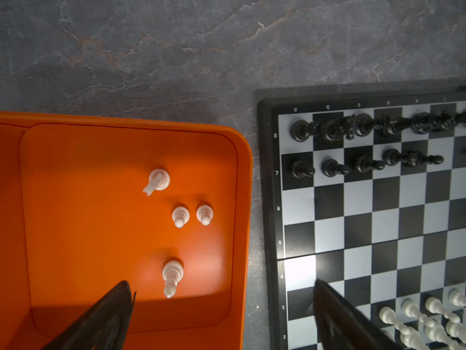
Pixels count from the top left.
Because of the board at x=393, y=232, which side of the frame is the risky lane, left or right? right
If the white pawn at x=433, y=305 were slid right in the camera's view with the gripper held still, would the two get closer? no
